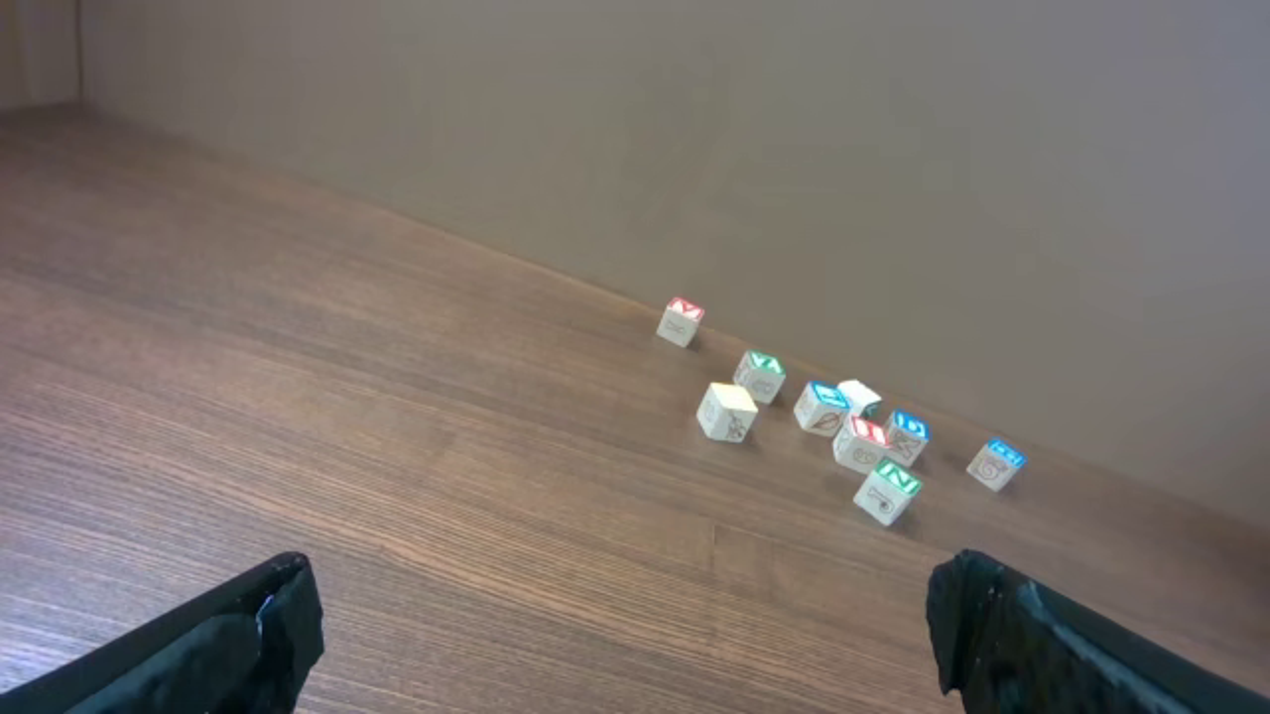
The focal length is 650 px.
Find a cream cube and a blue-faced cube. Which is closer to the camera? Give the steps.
Cream cube: pixel (862, 447), depth ≈ 48.7 cm
Blue-faced cube: pixel (999, 463), depth ≈ 54.2 cm
Compare the depths: 48.7 < 54.2
Closer: cream cube
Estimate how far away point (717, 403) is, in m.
0.461
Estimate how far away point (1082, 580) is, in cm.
47.4
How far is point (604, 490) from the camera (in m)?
0.377
